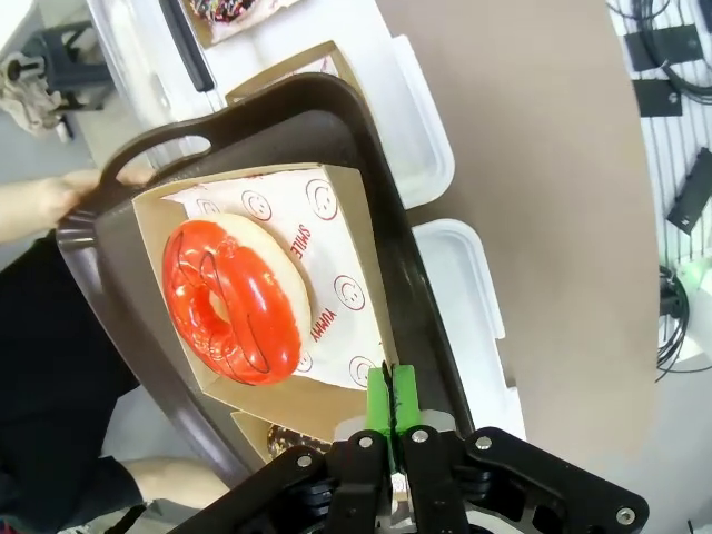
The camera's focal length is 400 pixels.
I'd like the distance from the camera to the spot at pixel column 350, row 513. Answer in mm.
80
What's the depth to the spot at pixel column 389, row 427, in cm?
11.5
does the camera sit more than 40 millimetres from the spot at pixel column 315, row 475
yes
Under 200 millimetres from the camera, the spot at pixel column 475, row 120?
no
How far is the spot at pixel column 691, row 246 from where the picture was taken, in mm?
553
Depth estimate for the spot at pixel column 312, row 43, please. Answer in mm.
390
